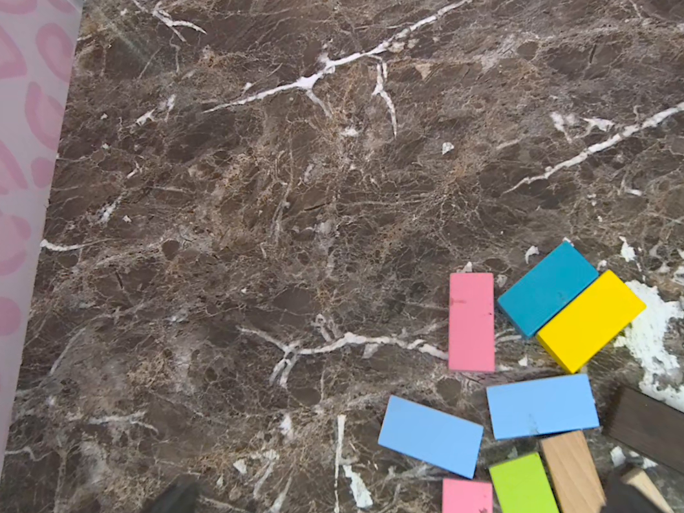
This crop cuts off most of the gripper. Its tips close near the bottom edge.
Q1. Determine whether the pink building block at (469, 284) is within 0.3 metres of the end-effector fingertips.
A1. Yes.

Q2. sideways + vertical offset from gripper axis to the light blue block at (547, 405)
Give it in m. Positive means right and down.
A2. [+0.088, +0.100]

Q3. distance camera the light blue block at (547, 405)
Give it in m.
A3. 0.257

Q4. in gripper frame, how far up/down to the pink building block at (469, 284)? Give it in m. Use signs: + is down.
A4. +0.056

